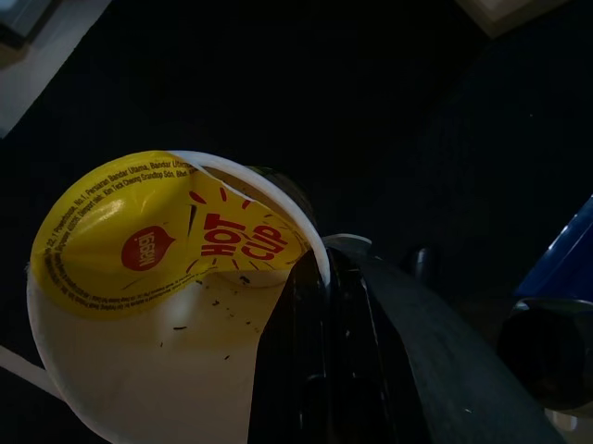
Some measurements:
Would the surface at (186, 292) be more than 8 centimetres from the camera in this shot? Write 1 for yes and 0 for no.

1

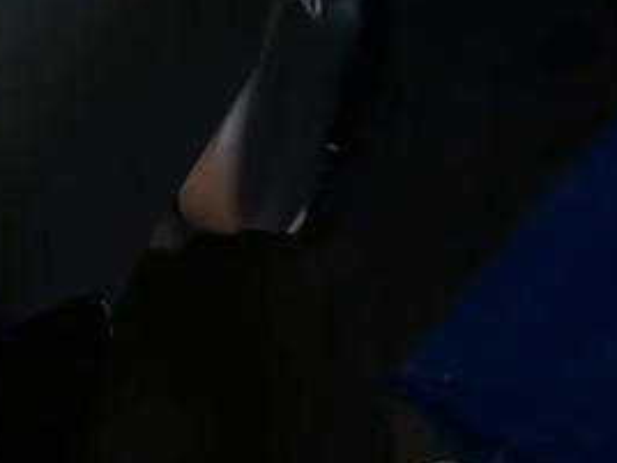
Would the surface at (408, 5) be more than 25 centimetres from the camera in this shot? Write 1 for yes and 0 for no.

1

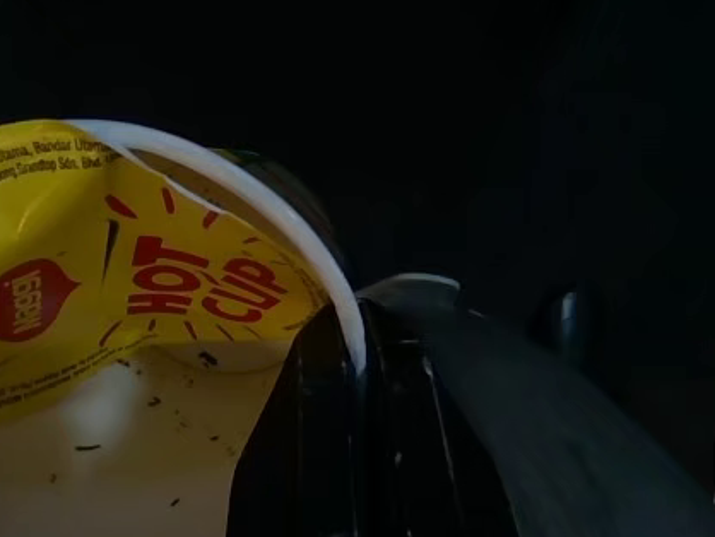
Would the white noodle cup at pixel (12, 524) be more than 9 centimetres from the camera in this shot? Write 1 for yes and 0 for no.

1

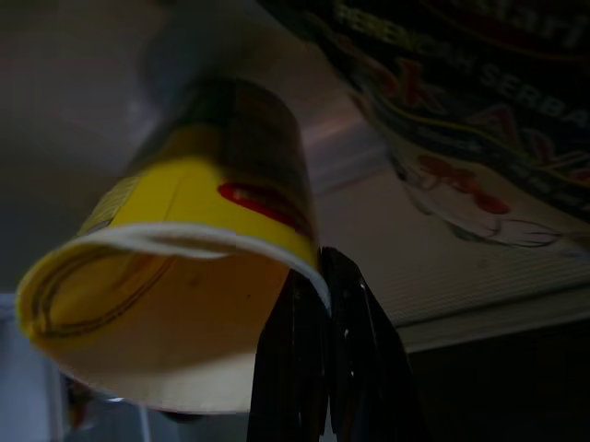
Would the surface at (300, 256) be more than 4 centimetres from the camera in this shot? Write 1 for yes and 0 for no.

1

